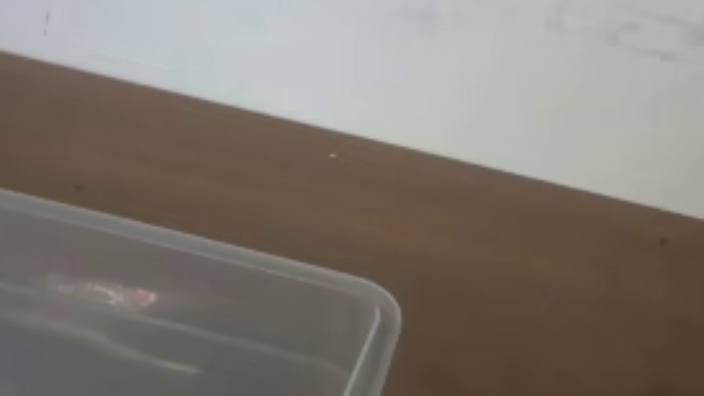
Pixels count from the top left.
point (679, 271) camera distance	52 centimetres
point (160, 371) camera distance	30 centimetres
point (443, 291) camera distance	46 centimetres
